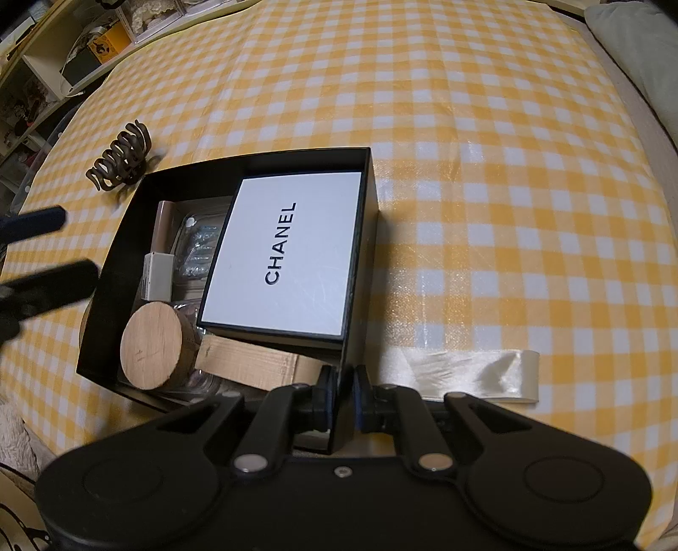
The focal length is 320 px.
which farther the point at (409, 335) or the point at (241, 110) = the point at (241, 110)
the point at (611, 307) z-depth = 181 millimetres
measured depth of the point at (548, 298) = 194 millimetres
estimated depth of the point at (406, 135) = 256 millimetres
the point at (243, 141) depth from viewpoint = 291 millimetres
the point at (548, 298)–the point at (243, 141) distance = 316 millimetres
